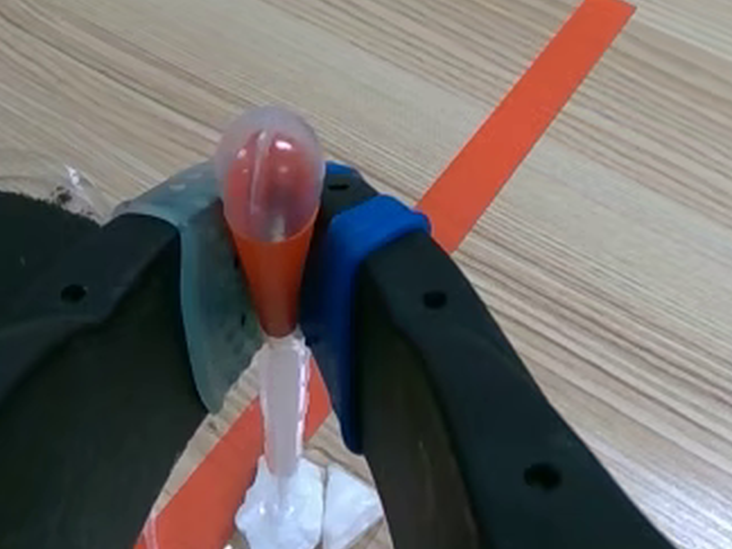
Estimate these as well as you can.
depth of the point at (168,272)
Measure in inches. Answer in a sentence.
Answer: Seen from the camera, the point at (168,272) lies at a depth of 3.8 inches.
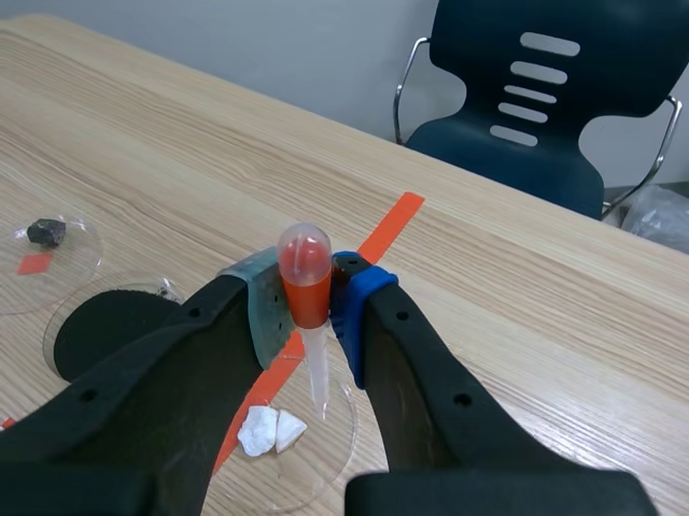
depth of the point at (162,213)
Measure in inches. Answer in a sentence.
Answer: Seen from the camera, the point at (162,213) lies at a depth of 14.2 inches.
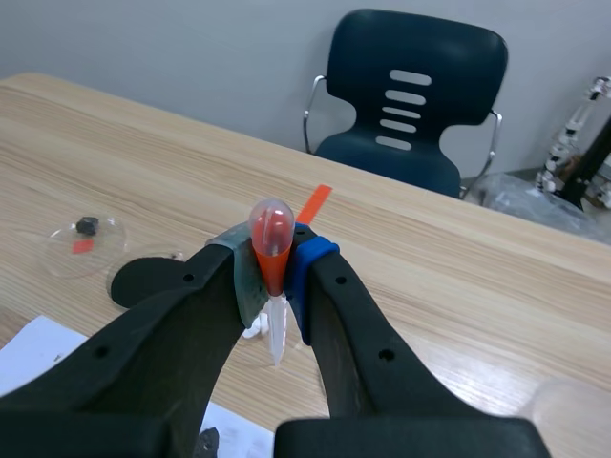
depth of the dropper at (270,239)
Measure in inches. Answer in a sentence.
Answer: Seen from the camera, the dropper at (270,239) lies at a depth of 3.9 inches.
